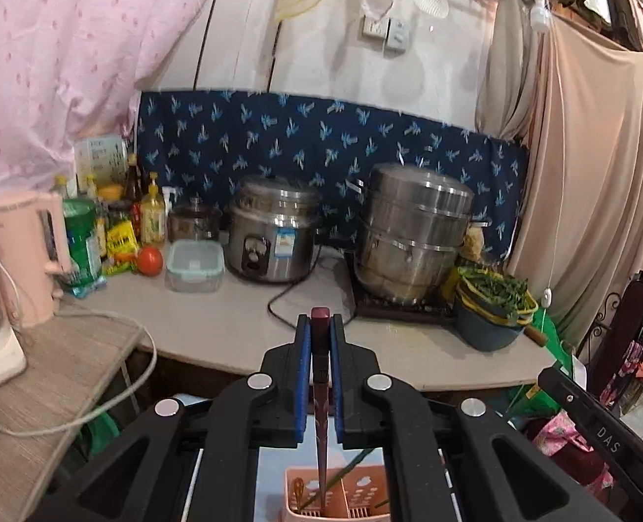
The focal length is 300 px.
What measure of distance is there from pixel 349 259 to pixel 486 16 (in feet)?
3.914

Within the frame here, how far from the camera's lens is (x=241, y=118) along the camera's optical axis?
889 millimetres

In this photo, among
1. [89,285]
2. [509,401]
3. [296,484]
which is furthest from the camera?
[509,401]

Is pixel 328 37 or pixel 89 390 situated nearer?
pixel 89 390

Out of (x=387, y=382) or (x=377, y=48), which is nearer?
(x=387, y=382)

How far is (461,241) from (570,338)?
2.945ft

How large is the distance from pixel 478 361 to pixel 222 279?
2.279ft

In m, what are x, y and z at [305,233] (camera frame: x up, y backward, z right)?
(0.072, -0.785, -0.042)

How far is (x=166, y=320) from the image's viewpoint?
0.583 metres

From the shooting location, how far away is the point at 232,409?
0.067 metres

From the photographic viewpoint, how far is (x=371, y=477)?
0.919ft

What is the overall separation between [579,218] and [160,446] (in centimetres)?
132.6

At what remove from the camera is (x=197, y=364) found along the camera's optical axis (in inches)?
20.24

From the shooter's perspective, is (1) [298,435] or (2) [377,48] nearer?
(1) [298,435]

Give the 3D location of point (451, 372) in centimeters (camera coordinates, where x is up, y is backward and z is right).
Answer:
(-25.1, -59.8, 28.7)

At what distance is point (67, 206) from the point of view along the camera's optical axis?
1.624 ft

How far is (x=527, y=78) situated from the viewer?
77.3 cm

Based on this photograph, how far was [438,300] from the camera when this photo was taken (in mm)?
790

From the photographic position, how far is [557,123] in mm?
746

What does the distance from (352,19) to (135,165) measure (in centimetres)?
91.4

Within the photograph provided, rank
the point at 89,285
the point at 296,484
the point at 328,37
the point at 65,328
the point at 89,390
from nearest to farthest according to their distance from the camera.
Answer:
1. the point at 296,484
2. the point at 89,390
3. the point at 65,328
4. the point at 89,285
5. the point at 328,37

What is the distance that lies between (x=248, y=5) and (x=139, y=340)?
3.757 feet

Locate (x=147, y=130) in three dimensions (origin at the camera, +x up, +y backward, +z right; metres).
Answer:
(0.465, -0.894, -0.635)
